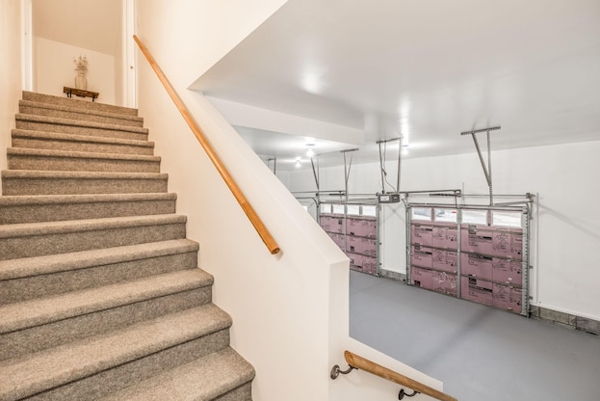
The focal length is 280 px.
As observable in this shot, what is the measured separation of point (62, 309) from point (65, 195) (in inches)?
35.1

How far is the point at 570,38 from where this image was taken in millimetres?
1181

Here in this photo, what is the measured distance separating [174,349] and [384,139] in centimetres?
311

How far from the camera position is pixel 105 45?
531cm

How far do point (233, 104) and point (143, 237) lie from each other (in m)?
1.21

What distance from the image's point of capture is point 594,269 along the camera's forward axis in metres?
3.84

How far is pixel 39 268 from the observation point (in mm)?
1361

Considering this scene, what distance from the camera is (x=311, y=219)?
1165mm

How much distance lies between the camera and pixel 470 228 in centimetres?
506

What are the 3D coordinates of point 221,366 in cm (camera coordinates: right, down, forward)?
(-39, 83, 139)

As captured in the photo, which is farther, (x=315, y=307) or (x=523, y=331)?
(x=523, y=331)

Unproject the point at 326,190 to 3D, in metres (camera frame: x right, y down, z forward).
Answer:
(0.74, -0.29, 7.81)

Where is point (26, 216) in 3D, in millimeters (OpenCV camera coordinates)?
(-1633, 95, 1661)

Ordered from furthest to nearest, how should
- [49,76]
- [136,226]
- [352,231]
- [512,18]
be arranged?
[352,231]
[49,76]
[136,226]
[512,18]

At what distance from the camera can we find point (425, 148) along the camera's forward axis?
4.43 metres

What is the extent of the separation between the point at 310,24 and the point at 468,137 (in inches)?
119

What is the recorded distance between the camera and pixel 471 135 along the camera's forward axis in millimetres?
3199

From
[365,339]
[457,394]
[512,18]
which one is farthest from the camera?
[365,339]

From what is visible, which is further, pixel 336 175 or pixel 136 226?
pixel 336 175

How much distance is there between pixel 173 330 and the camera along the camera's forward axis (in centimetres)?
140

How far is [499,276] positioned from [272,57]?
5271 mm

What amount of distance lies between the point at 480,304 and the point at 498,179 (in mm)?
2227

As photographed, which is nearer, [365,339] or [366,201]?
[365,339]
